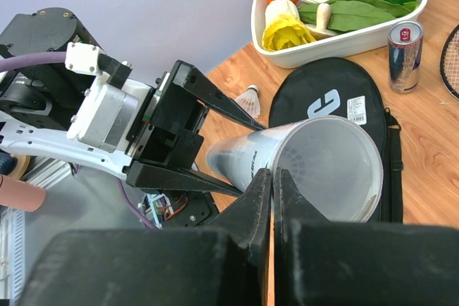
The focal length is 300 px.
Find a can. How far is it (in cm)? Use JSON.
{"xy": [405, 31], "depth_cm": 45.2}
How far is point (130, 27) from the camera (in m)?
0.652
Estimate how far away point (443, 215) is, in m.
0.439
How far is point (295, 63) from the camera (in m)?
0.645
